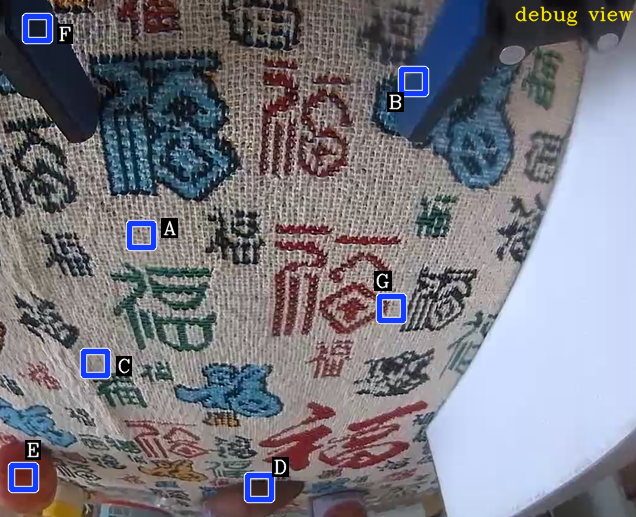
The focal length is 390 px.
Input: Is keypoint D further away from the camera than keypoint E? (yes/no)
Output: Yes.
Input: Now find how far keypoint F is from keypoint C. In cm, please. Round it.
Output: 17 cm.
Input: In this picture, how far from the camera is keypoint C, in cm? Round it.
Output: 17 cm.
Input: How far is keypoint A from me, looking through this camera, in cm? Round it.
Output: 13 cm.
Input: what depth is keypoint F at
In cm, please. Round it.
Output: 6 cm.
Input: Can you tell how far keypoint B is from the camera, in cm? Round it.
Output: 10 cm.
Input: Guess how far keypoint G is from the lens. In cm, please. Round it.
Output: 17 cm.
